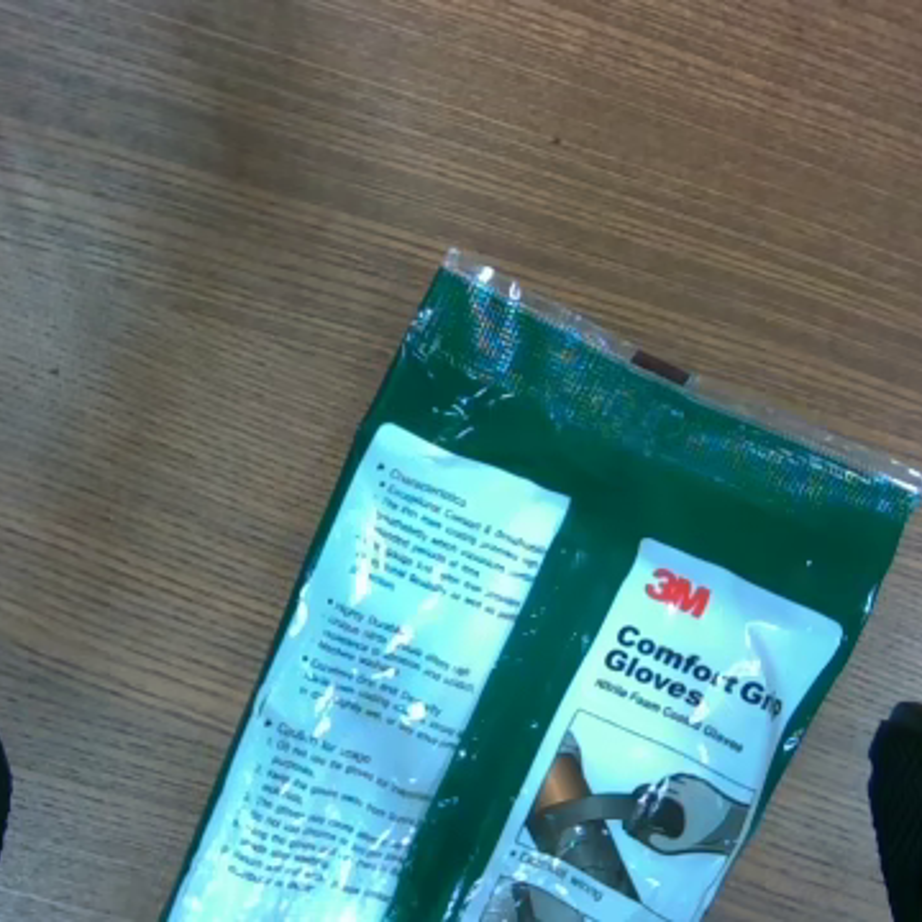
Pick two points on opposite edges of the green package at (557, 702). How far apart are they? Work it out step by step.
True size: about 13.3 cm
Edge pixels: (301, 579), (766, 802)
Apparent size = sqrt((766 - 301)^2 + (802 - 579)^2) = 516 px
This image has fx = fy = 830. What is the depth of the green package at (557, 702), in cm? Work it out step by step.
Depth = focal length * true size / apparent size = 830 * 13.3 / 516 = 21.4 cm
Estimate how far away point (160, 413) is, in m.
0.213
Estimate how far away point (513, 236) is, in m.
0.218
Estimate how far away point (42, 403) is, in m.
0.211
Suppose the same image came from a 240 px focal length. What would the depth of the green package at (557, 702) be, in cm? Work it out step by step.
Depth = focal length * true size / apparent size = 240 * 13.3 / 516 = 6.2 cm
